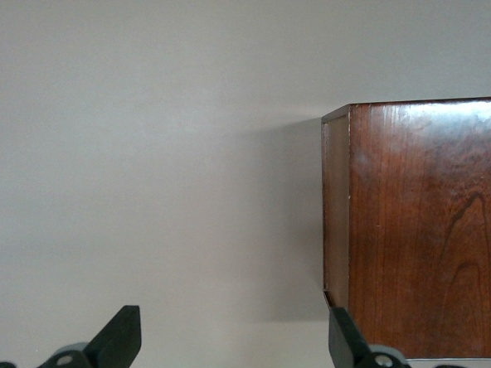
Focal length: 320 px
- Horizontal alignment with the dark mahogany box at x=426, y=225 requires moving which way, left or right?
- right
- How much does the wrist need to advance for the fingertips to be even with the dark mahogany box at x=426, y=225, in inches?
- 9.4 inches
